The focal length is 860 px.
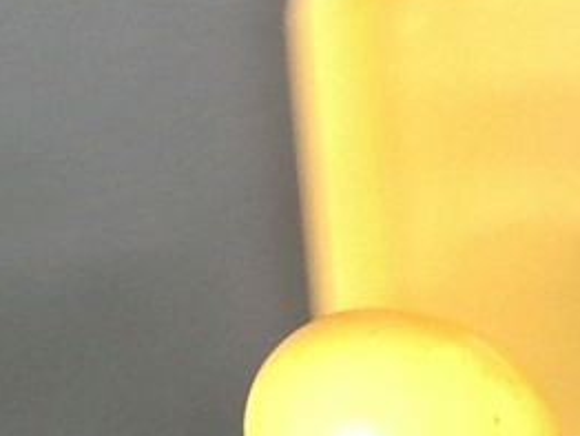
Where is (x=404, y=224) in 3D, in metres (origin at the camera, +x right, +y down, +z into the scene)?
(0.044, 0.003, 0.329)

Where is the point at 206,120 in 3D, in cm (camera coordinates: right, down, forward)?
(-3.0, -3.7, 33.3)

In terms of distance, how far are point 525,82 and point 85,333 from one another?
0.657ft

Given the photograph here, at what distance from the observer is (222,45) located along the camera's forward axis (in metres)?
0.32

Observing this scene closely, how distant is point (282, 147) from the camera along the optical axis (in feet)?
1.09

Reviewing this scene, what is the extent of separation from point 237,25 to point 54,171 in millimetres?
90

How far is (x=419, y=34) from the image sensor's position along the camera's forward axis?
0.31 m

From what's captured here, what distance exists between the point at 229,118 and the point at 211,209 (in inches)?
1.44

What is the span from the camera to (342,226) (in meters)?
0.31

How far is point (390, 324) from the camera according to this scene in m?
0.15

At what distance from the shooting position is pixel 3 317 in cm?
36.8

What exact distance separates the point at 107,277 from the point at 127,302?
0.01 meters

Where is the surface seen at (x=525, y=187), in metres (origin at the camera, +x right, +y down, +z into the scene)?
(0.090, -0.012, 0.319)

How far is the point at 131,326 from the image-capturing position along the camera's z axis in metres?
0.36

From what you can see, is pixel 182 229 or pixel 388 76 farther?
pixel 182 229

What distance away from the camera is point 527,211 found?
32.2cm

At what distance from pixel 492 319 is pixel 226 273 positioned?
10.7cm

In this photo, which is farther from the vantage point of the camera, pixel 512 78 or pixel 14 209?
pixel 14 209

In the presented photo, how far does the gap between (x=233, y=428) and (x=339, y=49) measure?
16.8cm

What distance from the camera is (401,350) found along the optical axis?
0.466 feet
